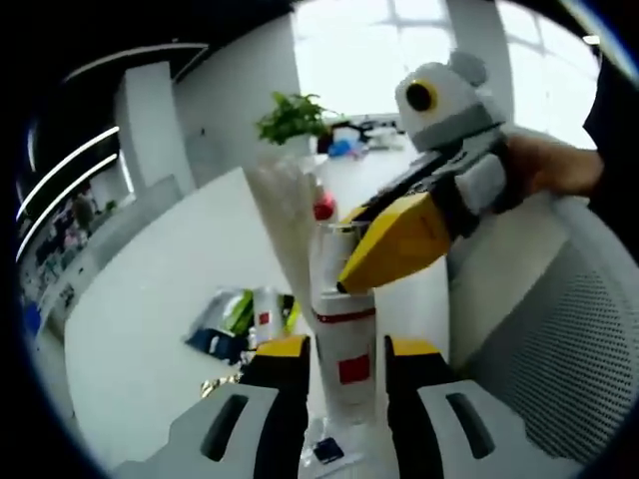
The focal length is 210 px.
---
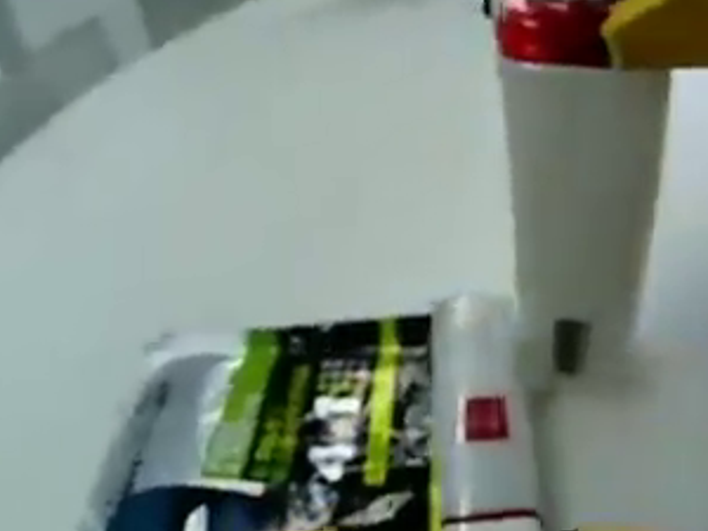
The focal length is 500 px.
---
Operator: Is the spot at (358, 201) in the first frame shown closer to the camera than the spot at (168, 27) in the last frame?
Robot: yes
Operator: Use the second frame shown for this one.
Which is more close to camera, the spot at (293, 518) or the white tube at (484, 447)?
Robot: the white tube at (484, 447)
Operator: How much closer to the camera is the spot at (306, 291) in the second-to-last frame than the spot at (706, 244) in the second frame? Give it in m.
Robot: 0.039 metres
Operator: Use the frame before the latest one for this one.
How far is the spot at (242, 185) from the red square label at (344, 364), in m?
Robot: 0.867 metres
